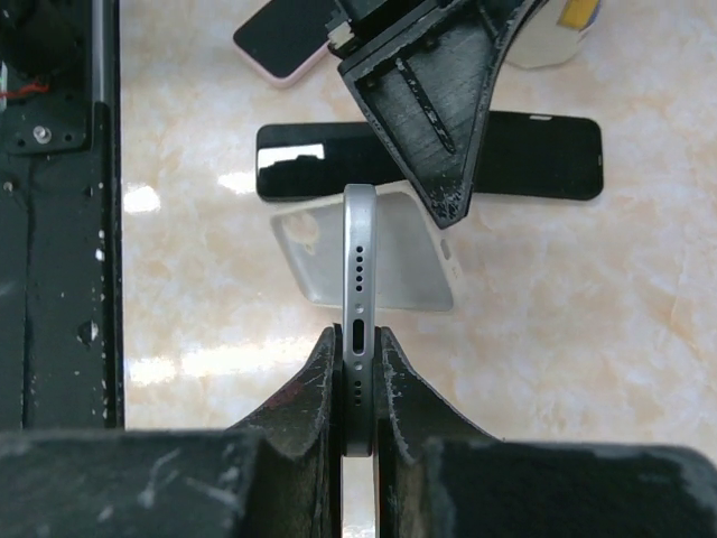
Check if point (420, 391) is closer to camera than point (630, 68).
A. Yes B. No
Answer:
A.
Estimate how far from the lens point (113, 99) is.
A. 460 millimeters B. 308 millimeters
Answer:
A.
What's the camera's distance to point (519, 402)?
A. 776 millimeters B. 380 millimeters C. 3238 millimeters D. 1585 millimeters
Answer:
B.
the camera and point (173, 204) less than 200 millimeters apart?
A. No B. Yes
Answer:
A.
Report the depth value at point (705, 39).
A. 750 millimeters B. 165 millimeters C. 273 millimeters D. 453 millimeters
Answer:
D.
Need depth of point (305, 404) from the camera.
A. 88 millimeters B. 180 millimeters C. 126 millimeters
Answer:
A.
